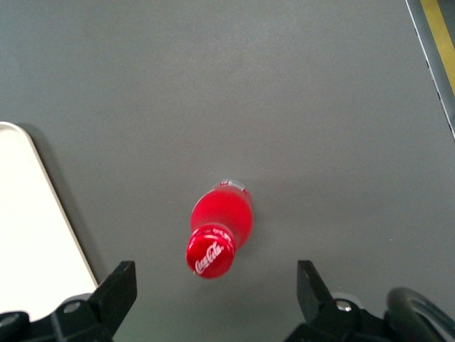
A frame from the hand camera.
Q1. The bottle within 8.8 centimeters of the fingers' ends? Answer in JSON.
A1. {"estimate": true}

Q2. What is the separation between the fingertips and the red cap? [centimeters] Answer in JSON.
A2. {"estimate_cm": 1.2}

